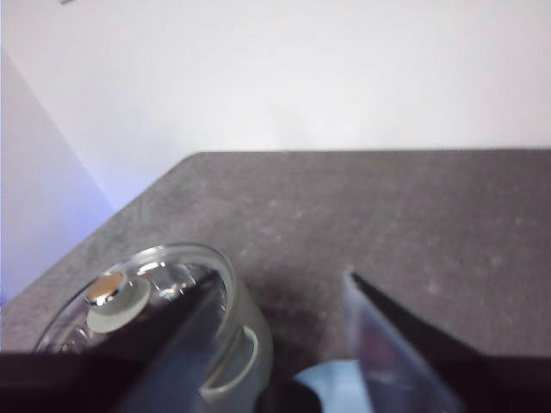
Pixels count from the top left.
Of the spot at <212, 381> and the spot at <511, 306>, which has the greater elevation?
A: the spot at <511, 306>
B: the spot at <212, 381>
B
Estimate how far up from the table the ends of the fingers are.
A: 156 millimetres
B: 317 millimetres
B
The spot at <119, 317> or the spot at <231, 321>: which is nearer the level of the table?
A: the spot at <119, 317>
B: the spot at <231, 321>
B
